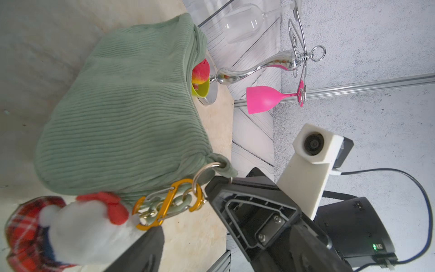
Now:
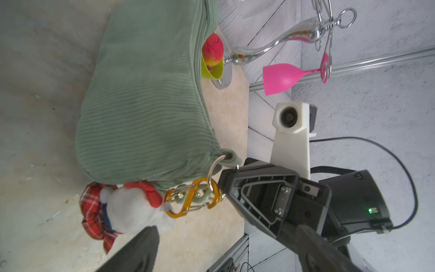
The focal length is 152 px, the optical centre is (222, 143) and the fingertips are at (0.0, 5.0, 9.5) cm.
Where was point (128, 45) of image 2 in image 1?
[118, 60]
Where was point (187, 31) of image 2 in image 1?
[180, 53]
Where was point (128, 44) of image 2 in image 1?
[118, 60]
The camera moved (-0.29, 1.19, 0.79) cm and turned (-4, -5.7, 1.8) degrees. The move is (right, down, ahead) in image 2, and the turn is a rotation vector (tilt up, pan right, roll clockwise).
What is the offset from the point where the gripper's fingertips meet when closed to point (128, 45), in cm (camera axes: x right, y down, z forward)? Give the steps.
Match in image 1: (118, 60)
Lens distortion: small, but non-square pixels can throw off triangulation
Depth ≈ 18.0 cm
Right of the camera ≈ -11.2 cm
Down from the camera ≈ -10.9 cm
Offset = (right, down, depth) - fingertips = (-11.2, -10.9, 18.0) - (0.0, 5.0, 9.5) = (-11.2, -15.9, 8.5) cm
Is that point where the fingertips would close? no
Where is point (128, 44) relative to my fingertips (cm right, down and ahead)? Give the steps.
Match in image 1: (118, 60)
Lens distortion: small, but non-square pixels can throw off triangulation
Depth ≈ 18.2 cm
Right of the camera ≈ -11.3 cm
Down from the camera ≈ -11.2 cm
Offset = (right, down, depth) - fingertips = (-11.3, -11.2, 18.2) - (0.0, 5.0, 9.5) = (-11.3, -16.2, 8.7) cm
Is that point where the fingertips would close? no
